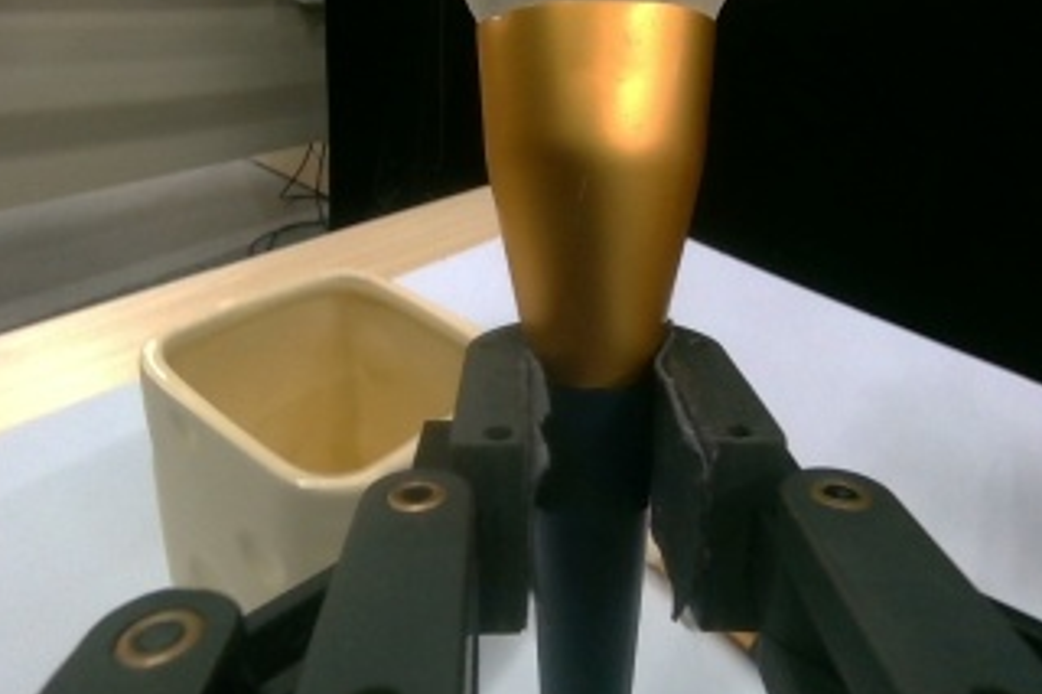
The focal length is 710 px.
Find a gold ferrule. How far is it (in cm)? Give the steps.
Location: (594, 66)
Opposite edges: (597, 1), (597, 386)
Span in pixels = 386 - 1 = 385 px
Physical span ≈ 4.2 cm
Depth = focal length * physical span / span in pixels = 710 * 4.2 / 385 = 7.7 cm
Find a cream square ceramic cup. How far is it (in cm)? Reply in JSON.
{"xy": [297, 382], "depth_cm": 23.0}
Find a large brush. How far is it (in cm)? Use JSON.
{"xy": [594, 14], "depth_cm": 7.3}
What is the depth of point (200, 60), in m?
1.410
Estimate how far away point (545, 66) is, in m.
0.075
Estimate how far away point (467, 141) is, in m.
1.296
